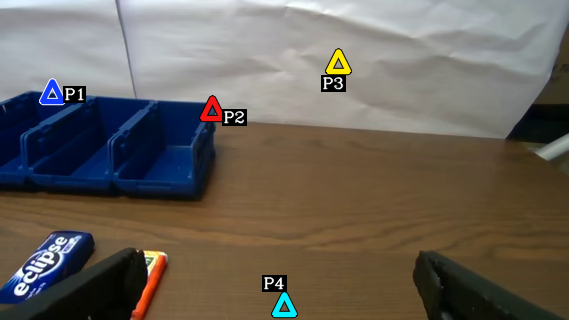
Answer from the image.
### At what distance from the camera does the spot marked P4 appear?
265 mm

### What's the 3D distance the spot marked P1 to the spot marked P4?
611 mm

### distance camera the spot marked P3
537 mm

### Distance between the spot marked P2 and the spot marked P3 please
255 mm

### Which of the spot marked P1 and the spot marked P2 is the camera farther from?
the spot marked P1

